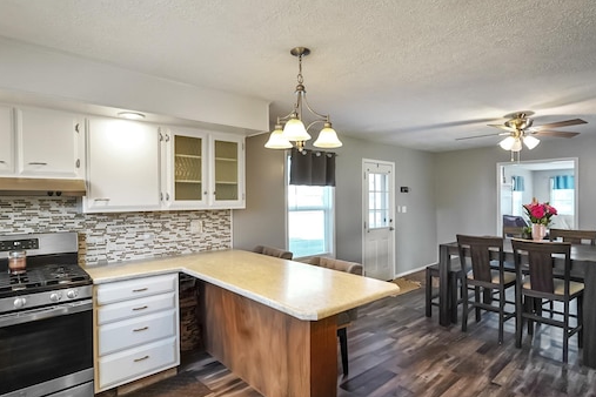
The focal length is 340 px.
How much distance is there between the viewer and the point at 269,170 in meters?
4.09

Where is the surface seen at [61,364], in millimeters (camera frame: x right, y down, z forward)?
(-1499, 1056, 2175)

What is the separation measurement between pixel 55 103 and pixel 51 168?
0.45m

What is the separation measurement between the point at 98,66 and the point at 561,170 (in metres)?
10.8

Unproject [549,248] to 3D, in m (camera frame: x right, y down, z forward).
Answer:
(2.15, 0.43, 2.93)

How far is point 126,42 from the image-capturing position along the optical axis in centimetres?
212

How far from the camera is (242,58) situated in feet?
7.63

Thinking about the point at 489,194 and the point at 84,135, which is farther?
the point at 489,194

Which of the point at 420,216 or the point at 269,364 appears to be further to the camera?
the point at 420,216

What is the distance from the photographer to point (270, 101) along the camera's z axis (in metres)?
3.31

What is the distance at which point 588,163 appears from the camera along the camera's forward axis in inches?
203

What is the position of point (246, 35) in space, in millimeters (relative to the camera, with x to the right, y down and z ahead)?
(-302, -952, 2021)

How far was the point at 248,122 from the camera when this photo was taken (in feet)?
10.5

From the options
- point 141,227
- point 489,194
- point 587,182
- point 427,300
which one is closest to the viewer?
point 141,227

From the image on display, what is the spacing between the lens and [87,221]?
2810 mm

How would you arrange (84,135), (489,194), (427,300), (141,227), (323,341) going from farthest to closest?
1. (489,194)
2. (427,300)
3. (141,227)
4. (84,135)
5. (323,341)

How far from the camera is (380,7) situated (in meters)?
1.73

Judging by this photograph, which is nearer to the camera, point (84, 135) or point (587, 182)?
point (84, 135)

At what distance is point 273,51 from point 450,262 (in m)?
3.01

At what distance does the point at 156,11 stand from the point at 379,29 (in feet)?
3.92

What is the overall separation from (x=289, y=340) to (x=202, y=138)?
1953 mm

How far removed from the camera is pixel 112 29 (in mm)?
1958

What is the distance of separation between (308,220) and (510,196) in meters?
5.62
